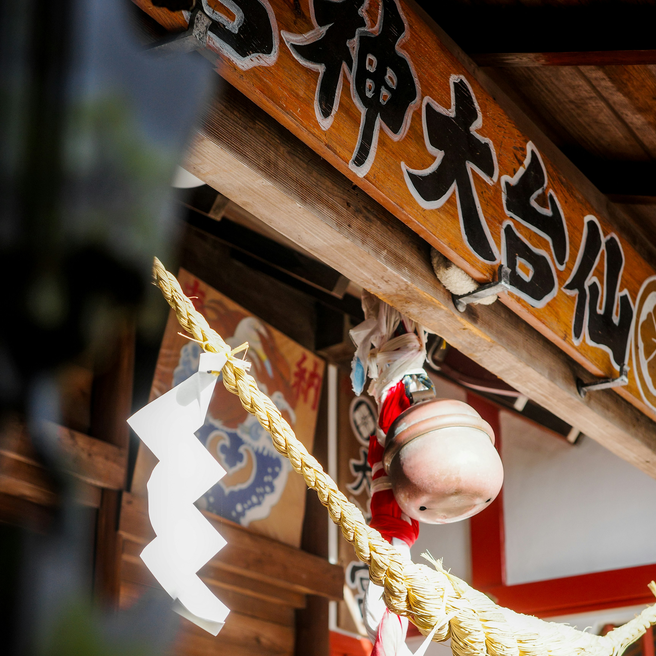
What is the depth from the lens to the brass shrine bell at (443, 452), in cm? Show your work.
Edge pixels: (443, 398), (443, 523)
Actual span across the view ~ 30.2 cm
Span in the image = 523 - 398 = 125 px
Focal length ~ 810 px
Distance from the camera = focal length * actual span / span in the image = 810 * 30.2 / 125 = 195.7 cm
